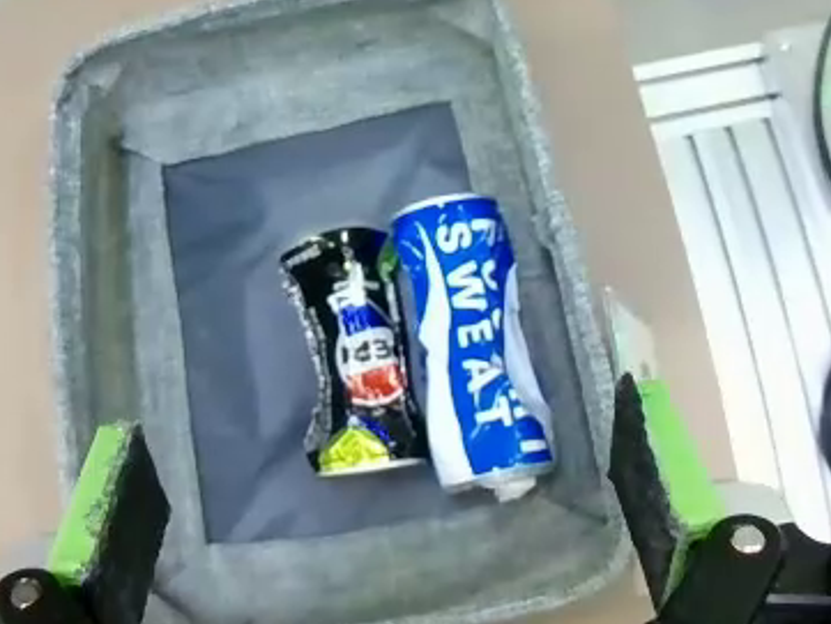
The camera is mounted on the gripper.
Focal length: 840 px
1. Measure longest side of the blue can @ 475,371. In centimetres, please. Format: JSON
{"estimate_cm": 13.2}
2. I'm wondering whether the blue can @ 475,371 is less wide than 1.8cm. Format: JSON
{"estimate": false}
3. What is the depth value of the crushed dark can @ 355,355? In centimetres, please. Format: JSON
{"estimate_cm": 35.2}
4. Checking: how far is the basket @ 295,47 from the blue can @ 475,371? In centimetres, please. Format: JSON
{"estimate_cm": 19.3}
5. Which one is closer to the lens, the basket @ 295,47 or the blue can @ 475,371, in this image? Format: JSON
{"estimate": "blue can"}
